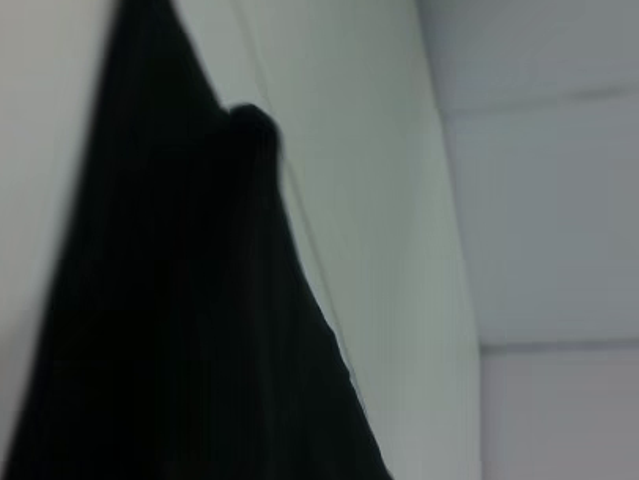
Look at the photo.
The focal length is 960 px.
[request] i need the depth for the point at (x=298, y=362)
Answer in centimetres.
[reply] 42.9
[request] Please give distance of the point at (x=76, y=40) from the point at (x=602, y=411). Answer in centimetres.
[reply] 108.1
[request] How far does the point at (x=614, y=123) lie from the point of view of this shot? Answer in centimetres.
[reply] 107.9
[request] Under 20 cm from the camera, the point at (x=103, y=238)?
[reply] No.
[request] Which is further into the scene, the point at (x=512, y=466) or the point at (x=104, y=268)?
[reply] point at (x=512, y=466)
